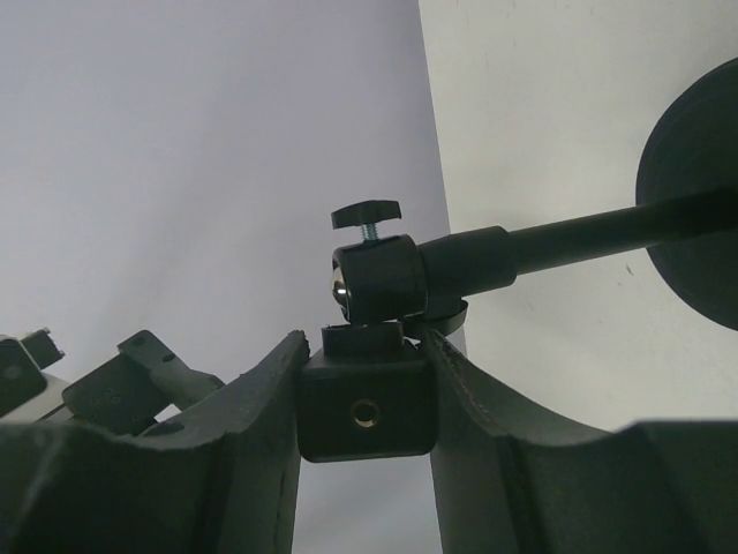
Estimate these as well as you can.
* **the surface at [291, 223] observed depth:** 581mm
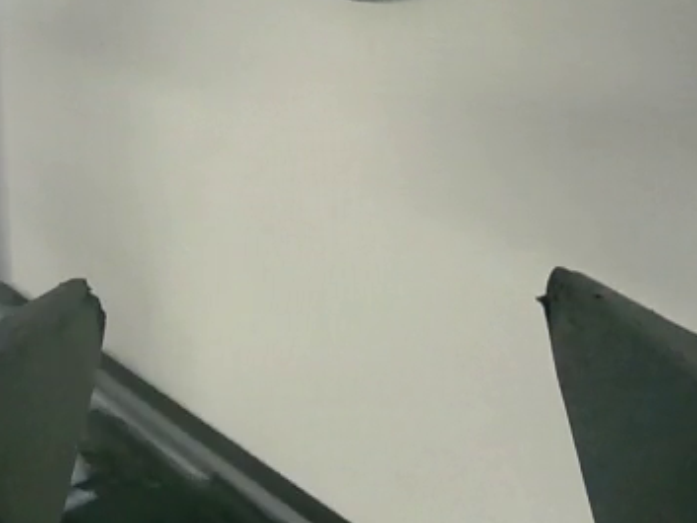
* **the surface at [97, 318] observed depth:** 151mm
